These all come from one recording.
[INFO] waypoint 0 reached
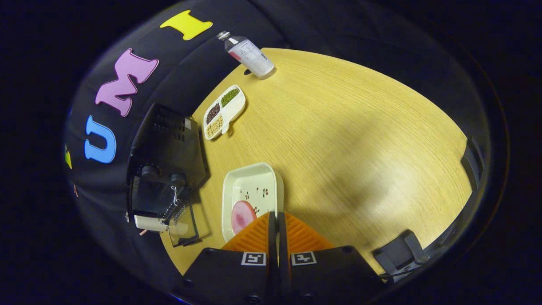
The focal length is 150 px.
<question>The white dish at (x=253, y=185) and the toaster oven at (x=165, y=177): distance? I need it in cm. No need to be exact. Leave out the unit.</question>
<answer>19</answer>
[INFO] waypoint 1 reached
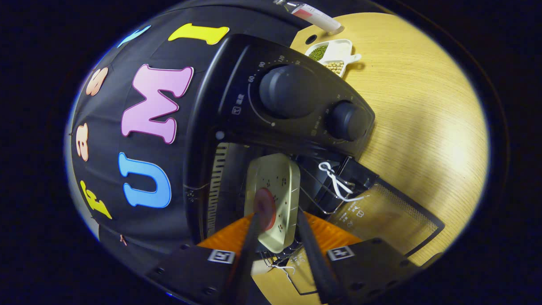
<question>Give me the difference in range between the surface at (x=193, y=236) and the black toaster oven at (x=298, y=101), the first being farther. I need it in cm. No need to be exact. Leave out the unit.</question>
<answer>3</answer>
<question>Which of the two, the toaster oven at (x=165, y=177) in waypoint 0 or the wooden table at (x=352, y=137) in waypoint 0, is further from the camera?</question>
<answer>toaster oven</answer>
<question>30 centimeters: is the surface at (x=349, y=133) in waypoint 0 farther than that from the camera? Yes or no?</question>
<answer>No.</answer>
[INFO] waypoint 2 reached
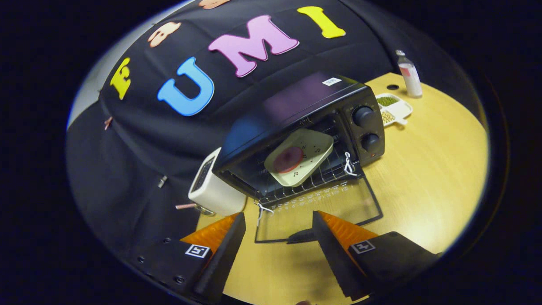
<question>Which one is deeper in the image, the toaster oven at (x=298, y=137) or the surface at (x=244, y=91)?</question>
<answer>surface at (x=244, y=91)</answer>
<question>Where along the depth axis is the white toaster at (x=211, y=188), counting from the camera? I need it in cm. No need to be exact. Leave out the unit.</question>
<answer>34</answer>
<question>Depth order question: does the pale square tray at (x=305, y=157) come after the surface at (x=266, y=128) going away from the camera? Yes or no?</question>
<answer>Yes.</answer>
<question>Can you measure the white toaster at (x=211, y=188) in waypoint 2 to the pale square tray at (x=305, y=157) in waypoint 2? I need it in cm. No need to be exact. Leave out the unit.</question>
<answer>24</answer>
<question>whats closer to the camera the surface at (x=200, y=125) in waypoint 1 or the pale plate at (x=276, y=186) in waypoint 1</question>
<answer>surface at (x=200, y=125) in waypoint 1</answer>
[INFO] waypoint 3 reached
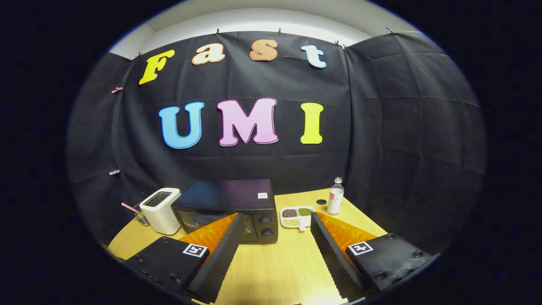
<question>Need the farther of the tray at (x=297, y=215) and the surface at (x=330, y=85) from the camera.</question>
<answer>surface at (x=330, y=85)</answer>
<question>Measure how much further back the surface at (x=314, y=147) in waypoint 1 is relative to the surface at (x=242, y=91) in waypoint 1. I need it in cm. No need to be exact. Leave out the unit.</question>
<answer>4</answer>
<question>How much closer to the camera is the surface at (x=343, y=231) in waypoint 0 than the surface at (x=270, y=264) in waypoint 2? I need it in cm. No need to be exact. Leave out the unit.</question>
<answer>8</answer>
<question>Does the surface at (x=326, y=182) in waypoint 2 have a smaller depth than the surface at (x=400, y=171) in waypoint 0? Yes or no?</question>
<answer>No.</answer>
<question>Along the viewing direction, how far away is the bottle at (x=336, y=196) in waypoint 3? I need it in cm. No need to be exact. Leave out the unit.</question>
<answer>53</answer>
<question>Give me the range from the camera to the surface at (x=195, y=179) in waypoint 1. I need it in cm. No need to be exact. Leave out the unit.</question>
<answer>8</answer>
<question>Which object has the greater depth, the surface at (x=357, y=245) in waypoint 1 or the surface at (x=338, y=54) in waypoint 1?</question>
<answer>surface at (x=338, y=54) in waypoint 1</answer>
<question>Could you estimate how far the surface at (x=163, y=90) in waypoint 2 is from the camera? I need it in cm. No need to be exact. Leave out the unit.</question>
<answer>57</answer>
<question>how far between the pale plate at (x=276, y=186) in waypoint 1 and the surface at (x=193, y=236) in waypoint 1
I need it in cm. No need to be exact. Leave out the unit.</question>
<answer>13</answer>
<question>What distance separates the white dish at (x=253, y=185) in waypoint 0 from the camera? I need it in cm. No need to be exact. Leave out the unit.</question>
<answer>20</answer>
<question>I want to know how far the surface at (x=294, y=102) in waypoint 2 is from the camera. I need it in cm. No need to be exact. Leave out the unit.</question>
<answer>24</answer>
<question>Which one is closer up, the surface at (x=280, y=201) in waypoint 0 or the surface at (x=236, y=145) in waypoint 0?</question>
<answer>surface at (x=280, y=201) in waypoint 0</answer>
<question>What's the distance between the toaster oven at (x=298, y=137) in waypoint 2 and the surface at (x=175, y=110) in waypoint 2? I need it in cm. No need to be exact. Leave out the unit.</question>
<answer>71</answer>
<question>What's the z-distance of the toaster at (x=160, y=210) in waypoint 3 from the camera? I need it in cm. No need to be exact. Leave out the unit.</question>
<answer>36</answer>
